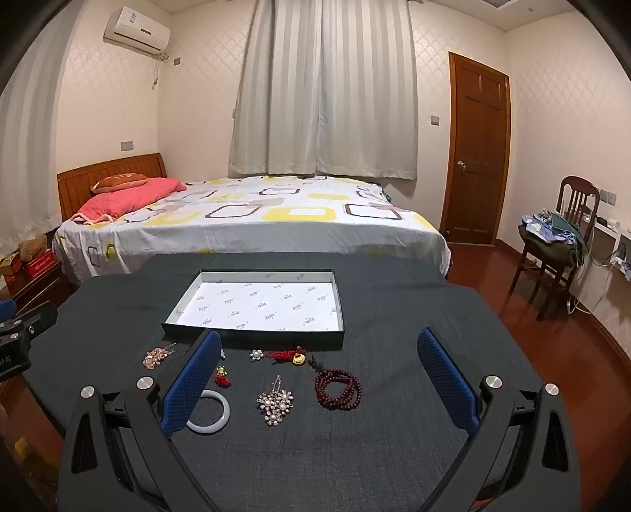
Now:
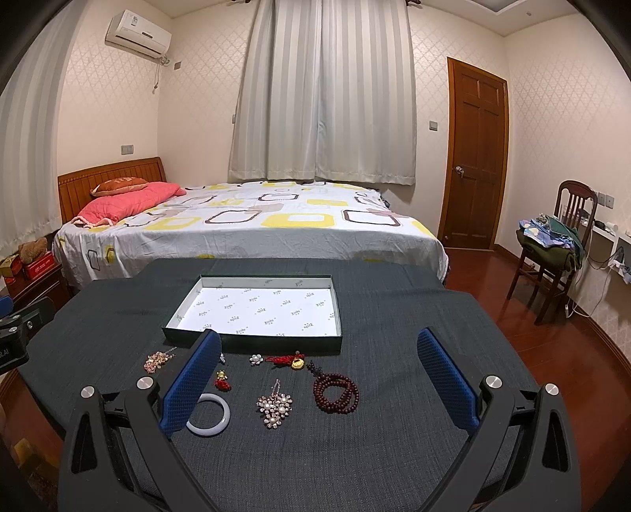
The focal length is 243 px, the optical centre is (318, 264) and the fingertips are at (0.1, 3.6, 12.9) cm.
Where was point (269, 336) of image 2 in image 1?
[269, 331]
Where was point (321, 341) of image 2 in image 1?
[323, 336]
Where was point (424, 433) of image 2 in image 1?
[427, 429]
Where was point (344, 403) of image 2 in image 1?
[346, 399]
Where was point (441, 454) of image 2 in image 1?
[445, 451]
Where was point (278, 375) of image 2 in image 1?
[278, 370]
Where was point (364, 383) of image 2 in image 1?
[366, 378]
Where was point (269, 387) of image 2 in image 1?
[270, 383]
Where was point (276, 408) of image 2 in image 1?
[277, 405]
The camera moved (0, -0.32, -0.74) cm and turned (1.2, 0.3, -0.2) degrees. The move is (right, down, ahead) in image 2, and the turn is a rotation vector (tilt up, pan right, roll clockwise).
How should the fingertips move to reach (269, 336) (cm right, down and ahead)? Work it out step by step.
Match in image 1: (269, 331)
Lens distortion: small
Corrected for the turn = (269, 331) rotated by (-1.2, -0.3, 0.2) degrees = (267, 336)
Shift in x = 267 - 269 = -2 px, too small to triangulate
Depth ~ 37.1 cm
Right of the camera ~ -8.0 cm
Down from the camera ~ 11.6 cm
Offset = (right, down, depth) - fingertips = (-8.0, 11.6, 37.1) - (0.1, 3.6, 12.9) = (-8.1, 8.0, 24.2) cm
Is that point where the fingertips would close? no
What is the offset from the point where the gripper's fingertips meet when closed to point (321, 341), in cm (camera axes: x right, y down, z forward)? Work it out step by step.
Match in image 1: (323, 336)
Lens distortion: small
Corrected for the turn = (323, 336) rotated by (-1.2, -0.3, 0.2) degrees = (321, 342)
Shift in y = 342 - 341 = 1 px, too small to triangulate
Depth ~ 37.8 cm
Right of the camera ~ 0.4 cm
Down from the camera ~ 12.5 cm
Offset = (right, down, depth) - fingertips = (0.4, 12.5, 37.8) - (0.1, 3.6, 12.9) = (0.3, 8.9, 24.9) cm
Is that point where the fingertips would close? no
